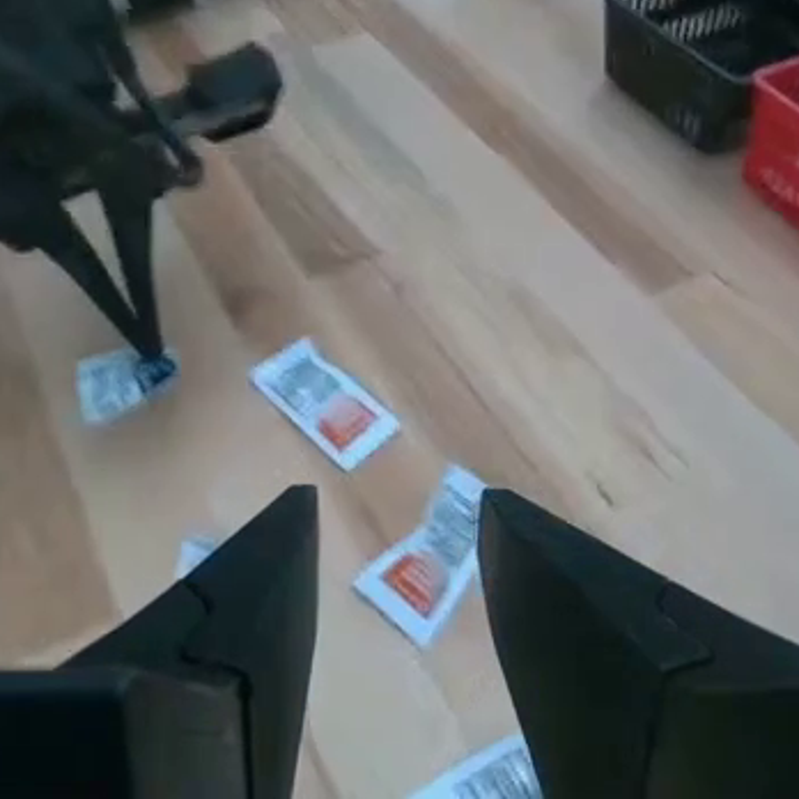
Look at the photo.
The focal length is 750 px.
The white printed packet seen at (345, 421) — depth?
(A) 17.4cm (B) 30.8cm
(B)
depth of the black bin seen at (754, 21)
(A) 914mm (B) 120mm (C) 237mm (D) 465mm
(D)
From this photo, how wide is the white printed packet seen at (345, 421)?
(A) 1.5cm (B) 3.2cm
(B)
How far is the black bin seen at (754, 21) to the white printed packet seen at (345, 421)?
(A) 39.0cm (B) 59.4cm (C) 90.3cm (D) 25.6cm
(A)
